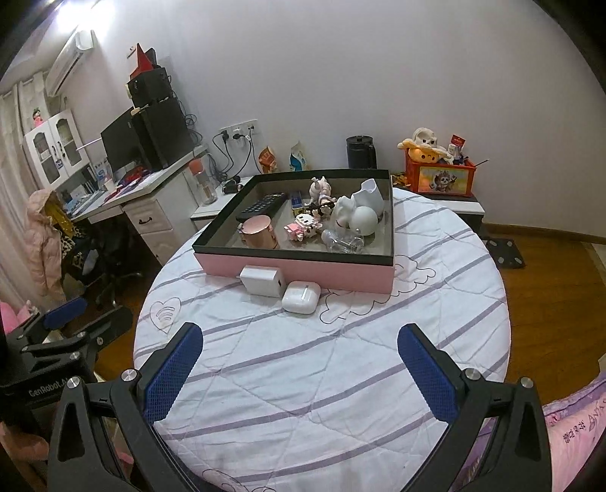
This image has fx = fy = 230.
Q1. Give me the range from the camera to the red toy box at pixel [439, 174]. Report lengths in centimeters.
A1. 86.3 centimeters or so.

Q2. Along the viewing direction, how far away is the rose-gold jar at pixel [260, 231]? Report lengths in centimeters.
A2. Somewhere near 32.1 centimeters.

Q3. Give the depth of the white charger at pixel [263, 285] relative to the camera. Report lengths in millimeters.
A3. About 290 millimeters.

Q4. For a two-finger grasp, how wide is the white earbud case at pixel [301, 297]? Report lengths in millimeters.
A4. Roughly 43 millimeters.

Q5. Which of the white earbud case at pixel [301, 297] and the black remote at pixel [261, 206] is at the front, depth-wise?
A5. That's the white earbud case.

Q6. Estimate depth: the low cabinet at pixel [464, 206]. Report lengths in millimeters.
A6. 840 millimeters from the camera.

